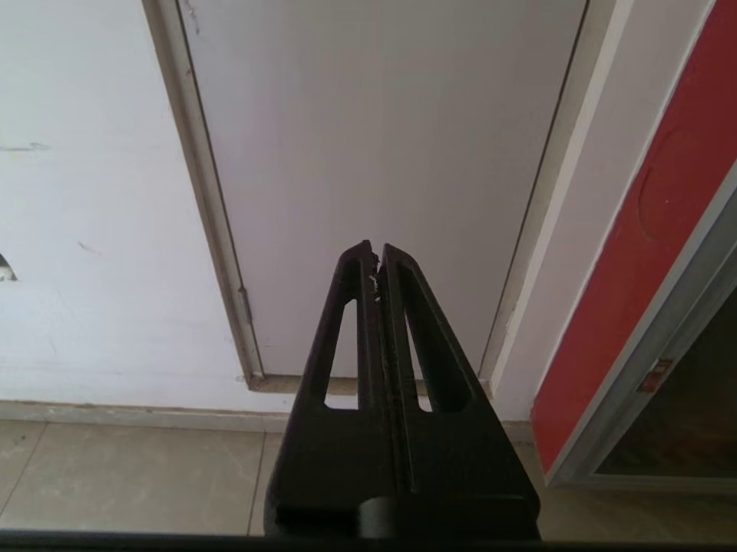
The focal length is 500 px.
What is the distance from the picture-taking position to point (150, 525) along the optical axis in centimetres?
108.3

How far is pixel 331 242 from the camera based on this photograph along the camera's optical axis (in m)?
0.88

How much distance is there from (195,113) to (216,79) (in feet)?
0.21

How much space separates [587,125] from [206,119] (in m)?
0.53

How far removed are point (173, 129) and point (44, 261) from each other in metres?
0.42

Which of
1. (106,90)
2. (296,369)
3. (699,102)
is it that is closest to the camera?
(699,102)

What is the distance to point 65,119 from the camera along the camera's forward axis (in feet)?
2.30

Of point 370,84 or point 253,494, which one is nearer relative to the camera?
point 370,84

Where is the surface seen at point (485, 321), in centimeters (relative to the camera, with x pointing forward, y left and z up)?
(102.2, -23.1, -9.1)

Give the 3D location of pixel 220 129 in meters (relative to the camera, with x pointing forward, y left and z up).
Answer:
(0.740, 0.220, 0.217)

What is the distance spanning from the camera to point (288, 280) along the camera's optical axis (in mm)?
952

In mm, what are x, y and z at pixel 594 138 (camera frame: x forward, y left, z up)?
(708, -304, 186)

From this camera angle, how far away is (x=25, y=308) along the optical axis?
3.271 ft

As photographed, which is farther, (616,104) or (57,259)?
(57,259)

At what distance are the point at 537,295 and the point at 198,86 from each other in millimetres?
654

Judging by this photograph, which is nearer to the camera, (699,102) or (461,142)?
(699,102)

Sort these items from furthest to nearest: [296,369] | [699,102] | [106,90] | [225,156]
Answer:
[296,369]
[225,156]
[106,90]
[699,102]

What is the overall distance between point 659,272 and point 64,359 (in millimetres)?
1174

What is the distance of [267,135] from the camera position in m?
0.74

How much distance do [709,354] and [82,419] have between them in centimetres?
135.8

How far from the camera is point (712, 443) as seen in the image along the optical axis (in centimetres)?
92.7

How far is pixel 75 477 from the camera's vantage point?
1179mm

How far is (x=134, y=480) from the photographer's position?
117.3 cm
